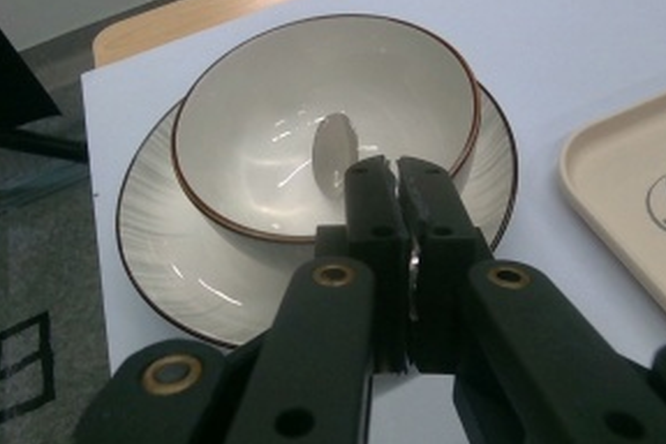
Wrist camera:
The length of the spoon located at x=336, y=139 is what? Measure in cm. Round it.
4 cm.
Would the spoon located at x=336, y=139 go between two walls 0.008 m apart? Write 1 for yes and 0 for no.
0
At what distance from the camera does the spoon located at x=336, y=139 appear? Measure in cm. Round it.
22 cm.
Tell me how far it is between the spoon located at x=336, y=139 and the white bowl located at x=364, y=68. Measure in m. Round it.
0.03 m.
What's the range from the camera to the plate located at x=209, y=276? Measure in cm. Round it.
22 cm.
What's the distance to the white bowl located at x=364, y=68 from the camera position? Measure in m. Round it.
0.22 m.
